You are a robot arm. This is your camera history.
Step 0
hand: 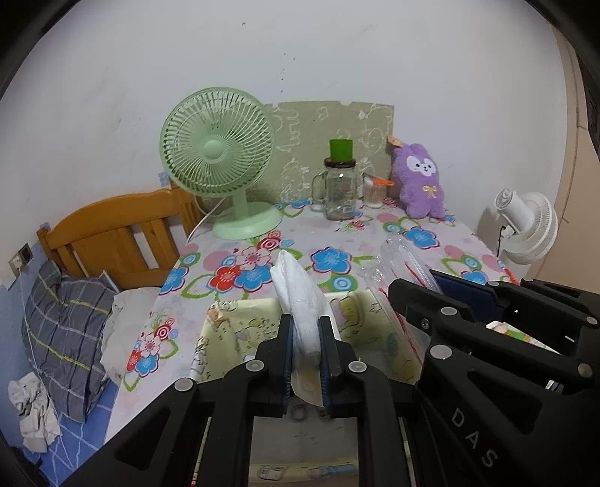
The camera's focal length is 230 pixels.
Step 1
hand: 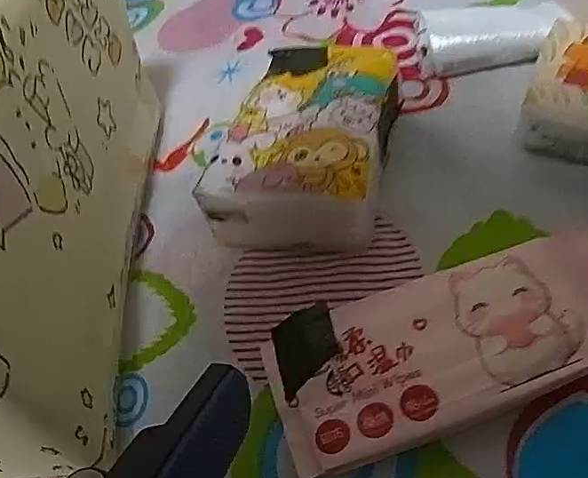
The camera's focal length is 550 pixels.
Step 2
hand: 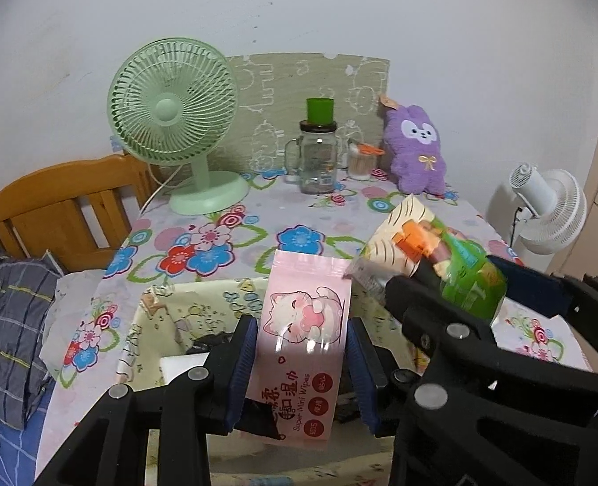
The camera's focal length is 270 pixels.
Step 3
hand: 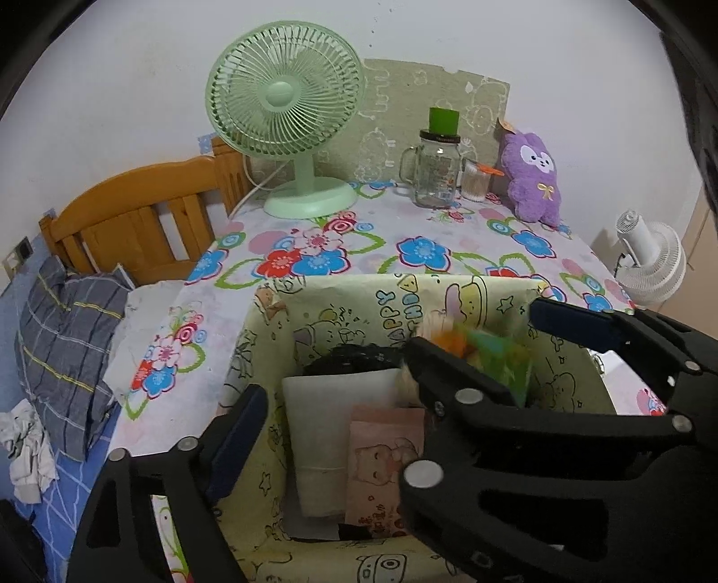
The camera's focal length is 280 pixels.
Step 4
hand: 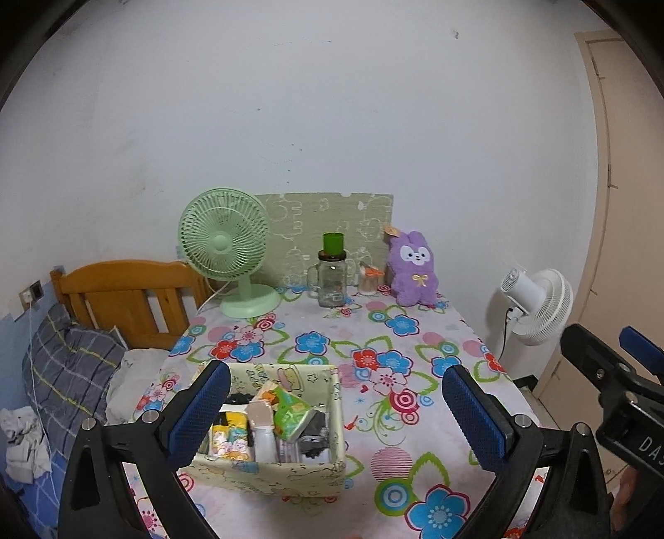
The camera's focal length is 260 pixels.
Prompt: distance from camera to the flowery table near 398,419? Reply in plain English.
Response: 13.6 inches from the camera.

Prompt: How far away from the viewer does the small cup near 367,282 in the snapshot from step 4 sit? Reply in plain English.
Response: About 27.9 inches.

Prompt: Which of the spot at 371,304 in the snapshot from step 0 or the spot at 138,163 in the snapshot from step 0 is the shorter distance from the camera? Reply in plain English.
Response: That would be the spot at 371,304 in the snapshot from step 0.

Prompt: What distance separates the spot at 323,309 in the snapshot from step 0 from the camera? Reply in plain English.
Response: Maybe 5.4 inches.

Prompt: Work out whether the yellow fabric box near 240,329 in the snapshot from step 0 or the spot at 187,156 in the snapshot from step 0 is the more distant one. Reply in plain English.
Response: The spot at 187,156 in the snapshot from step 0, it's more distant.

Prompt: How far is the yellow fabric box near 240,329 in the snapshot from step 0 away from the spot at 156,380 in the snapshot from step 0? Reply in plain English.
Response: About 6.0 inches apart.

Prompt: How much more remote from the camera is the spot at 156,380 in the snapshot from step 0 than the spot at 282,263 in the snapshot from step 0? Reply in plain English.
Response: Depth difference is 3.1 inches.

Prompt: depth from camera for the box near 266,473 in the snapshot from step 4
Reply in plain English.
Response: It's 7.5 inches away.

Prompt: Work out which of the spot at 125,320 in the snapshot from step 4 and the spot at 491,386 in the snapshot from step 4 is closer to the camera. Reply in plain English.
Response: Pretty sure it's the spot at 491,386 in the snapshot from step 4.

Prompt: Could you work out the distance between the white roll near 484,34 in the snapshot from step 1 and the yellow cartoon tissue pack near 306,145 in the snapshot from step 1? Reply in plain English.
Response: I'd say 3.5 inches.

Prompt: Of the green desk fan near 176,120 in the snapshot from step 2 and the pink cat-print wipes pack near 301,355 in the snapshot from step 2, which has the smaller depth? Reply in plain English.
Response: Should be the pink cat-print wipes pack.

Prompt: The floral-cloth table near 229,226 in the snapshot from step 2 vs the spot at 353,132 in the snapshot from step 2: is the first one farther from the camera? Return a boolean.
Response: False

